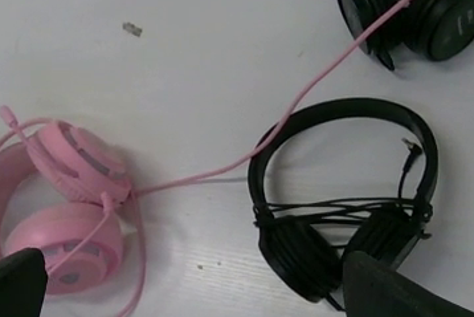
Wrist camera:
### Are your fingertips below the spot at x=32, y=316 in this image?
No.

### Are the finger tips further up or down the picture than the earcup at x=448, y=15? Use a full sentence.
The finger tips are further down in the picture.

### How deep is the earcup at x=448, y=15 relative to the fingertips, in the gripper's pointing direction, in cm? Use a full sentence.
Counting only the direction the gripper points, the earcup at x=448, y=15 is ahead of the jaw tips by 27.4 centimeters.

